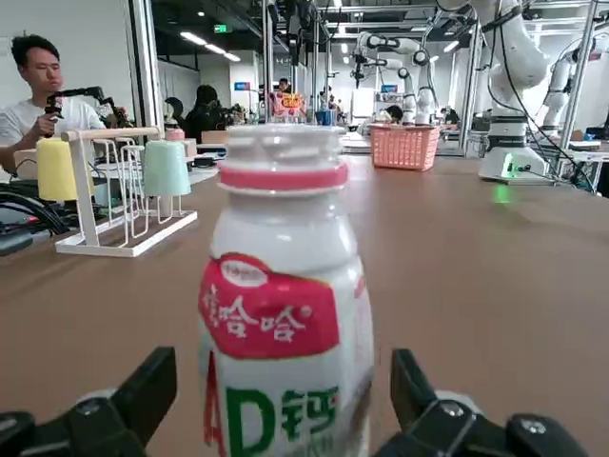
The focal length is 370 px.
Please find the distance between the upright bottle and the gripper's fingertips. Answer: Looks like 6.3 cm.
